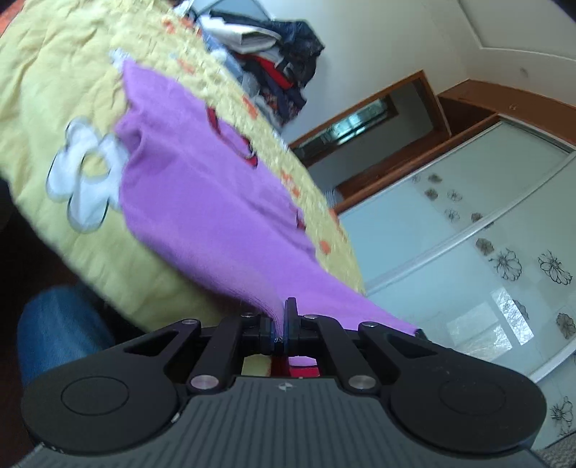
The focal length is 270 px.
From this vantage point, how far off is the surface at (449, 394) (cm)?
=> 4.9 cm
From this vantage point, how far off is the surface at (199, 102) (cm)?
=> 41.7 cm
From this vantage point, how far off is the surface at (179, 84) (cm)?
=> 37.9 cm
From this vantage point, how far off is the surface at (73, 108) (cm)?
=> 17.0 cm
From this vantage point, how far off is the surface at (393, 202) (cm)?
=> 165.9 cm
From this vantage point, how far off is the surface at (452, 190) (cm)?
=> 136.9 cm
